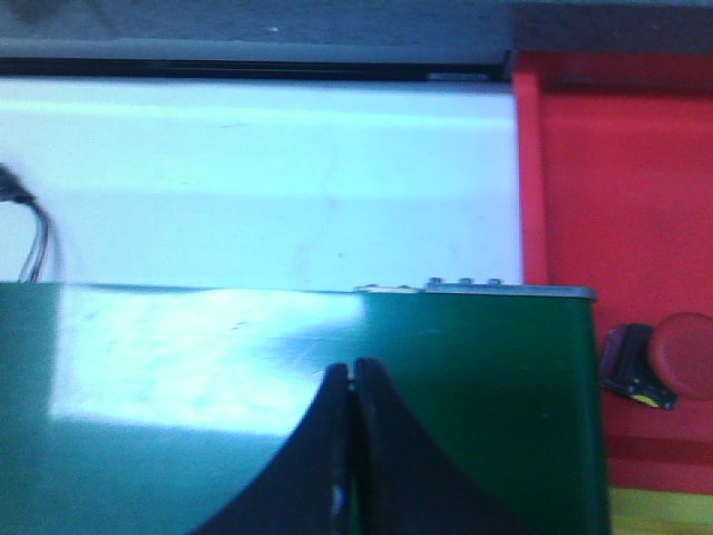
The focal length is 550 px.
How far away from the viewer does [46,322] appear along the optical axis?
0.840 ft

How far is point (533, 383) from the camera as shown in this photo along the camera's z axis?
24.3cm

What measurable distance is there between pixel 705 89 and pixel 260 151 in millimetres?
278

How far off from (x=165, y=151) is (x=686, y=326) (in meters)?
0.30

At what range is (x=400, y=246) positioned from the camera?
0.33 m

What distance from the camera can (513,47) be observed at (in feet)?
0.99

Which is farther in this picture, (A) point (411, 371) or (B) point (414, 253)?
(B) point (414, 253)

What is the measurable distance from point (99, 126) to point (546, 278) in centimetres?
29.2

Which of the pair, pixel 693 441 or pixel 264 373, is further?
pixel 693 441

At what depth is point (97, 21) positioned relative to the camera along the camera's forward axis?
298 millimetres

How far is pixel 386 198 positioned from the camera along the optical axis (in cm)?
34.0

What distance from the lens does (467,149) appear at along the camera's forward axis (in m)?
0.35

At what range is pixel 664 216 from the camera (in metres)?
0.33

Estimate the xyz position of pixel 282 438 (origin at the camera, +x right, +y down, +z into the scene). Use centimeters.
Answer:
(-3.1, 8.1, 24.1)

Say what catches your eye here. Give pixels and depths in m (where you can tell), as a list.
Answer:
- yellow tray (657, 512): 0.265 m
- red tray (624, 180): 0.335 m
- dark cable (41, 232)
- red button (682, 357): 0.238 m
- green belt (490, 390): 0.243 m

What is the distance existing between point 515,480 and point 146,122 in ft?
0.98

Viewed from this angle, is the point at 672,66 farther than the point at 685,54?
Yes

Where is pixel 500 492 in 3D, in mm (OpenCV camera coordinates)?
(62, 100, 233)
